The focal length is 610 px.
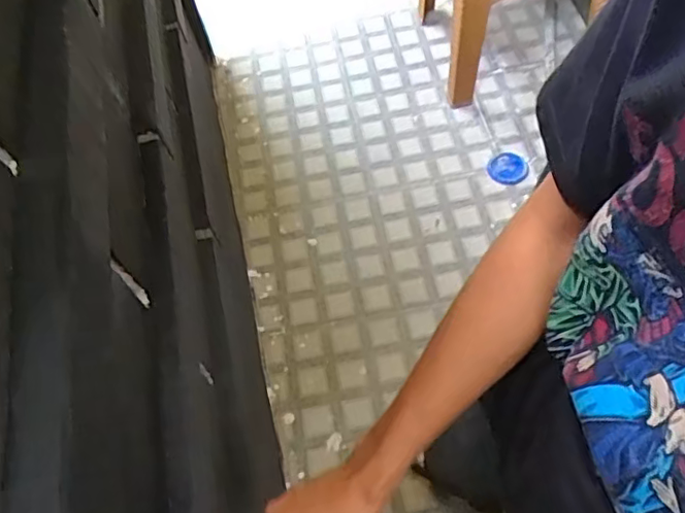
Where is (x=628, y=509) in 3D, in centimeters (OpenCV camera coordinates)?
(14.2, 12.6, 30.7)

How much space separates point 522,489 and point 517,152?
1569mm

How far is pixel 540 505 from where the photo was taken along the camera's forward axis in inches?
17.30

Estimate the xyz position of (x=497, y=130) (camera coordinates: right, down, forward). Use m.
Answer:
(0.498, -0.406, 1.952)

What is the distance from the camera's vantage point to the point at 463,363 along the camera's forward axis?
0.457m

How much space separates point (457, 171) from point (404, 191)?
6.96 inches

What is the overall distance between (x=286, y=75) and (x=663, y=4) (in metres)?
2.010

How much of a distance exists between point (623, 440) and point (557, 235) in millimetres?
157

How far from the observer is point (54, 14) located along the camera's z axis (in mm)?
672

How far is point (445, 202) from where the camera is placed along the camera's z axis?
1.820m

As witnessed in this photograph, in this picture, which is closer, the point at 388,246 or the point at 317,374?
the point at 317,374

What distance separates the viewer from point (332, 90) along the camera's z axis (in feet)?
6.824

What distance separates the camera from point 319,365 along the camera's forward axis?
1552 millimetres

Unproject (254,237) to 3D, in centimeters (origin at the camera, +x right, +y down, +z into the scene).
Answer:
(-25.4, -5.6, 176.4)

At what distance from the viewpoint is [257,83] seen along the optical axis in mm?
2118

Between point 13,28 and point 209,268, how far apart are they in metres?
0.612

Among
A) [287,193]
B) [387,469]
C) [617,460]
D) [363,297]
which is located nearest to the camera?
[617,460]

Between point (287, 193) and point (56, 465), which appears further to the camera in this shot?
point (287, 193)

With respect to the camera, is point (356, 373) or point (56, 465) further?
point (356, 373)

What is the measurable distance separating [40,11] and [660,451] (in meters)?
0.699

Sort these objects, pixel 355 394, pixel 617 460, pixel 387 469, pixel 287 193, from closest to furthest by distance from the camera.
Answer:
pixel 617 460, pixel 387 469, pixel 355 394, pixel 287 193

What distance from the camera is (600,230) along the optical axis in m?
0.326

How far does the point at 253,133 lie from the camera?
1.975 meters
